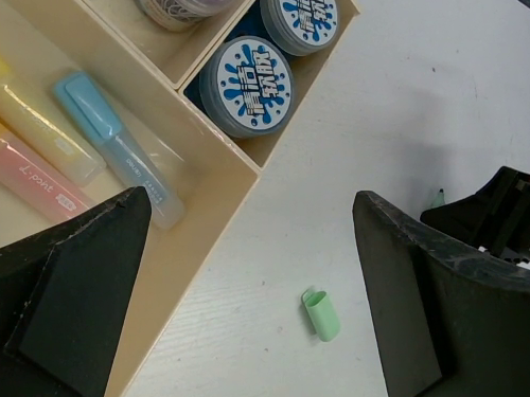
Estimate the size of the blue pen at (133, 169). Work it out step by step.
Physical span ≈ 11.7 cm
Opposite edges: (66, 77), (173, 223)
Span in pixels = √((173 - 66)² + (223 - 77)²) = 181 px
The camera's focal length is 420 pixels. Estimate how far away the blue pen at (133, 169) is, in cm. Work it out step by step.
Distance = focal length · physical span / span in pixels = 420 · 11.7 / 181 = 27.1 cm
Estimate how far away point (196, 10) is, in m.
0.27
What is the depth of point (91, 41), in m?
0.23
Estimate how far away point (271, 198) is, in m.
0.36
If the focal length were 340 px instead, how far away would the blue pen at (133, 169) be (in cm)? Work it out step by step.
Distance = focal length · physical span / span in pixels = 340 · 11.7 / 181 = 22.0 cm
